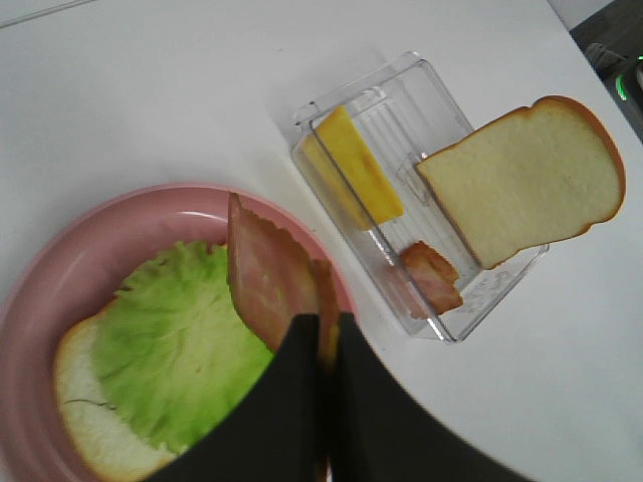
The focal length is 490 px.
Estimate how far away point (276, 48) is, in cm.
40.7
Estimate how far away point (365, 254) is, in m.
0.374
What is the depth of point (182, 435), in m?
0.270
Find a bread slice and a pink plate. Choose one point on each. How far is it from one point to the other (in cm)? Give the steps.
Bread slice: at (537, 176), depth ≈ 36.2 cm
Pink plate: at (72, 278), depth ≈ 28.8 cm
Offset across the image ≈ 30.7 cm
Depth offset = 36.2 - 28.8 = 7.4 cm
Total distance = sqrt(offset across the image^2 + depth offset^2) = sqrt(30.7^2 + 7.4^2) = 31.6 cm
